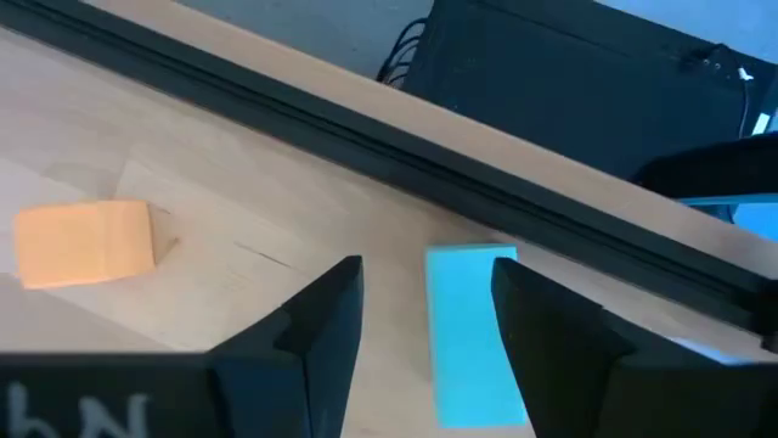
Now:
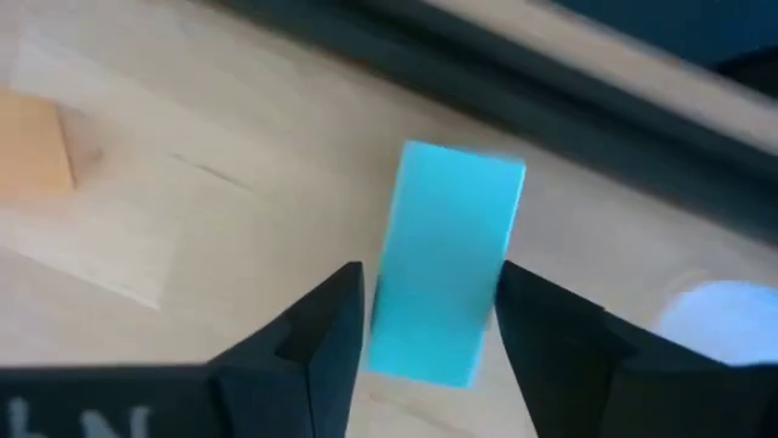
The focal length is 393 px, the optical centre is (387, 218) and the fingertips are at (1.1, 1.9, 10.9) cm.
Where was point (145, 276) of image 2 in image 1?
[204, 337]
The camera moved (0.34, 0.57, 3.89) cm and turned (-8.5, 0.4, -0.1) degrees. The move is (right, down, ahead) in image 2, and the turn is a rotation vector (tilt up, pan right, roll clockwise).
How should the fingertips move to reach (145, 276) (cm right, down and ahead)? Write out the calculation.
Same point in image 1: (204, 337)
Lens distortion: small
Without the rotation = (204, 337) rotated by (8.5, -0.4, 0.1) degrees = (207, 276)
Parallax in x = 207 − 145 = 62 px
Pixels from centre = 207 − 387 = -180 px
Depth = (focal length × move right − pixels from centre × move ahead) / parallax = (393 × 0.34 − (-180) × 3.89) / 62 = (133.62 − (-700.2)) / 62 = 833.82 / 62 = 13.4 cm
Right of the camera = (x − centre x) × depth / focal length = (145 − 387) × 13.4 / 393 = -8.3 cm
Down from the camera = (y − centre y) × depth / focal length = (276 − 218) × 13.4 / 393 = 2.0 cm
From the fingertips = (right, down, depth) − fingertips = (-8.3, 2.0, 13.4) − (1.1, 1.9, 10.9) = (-9.4, 0.1, 2.5) cm
Between the fingers? no
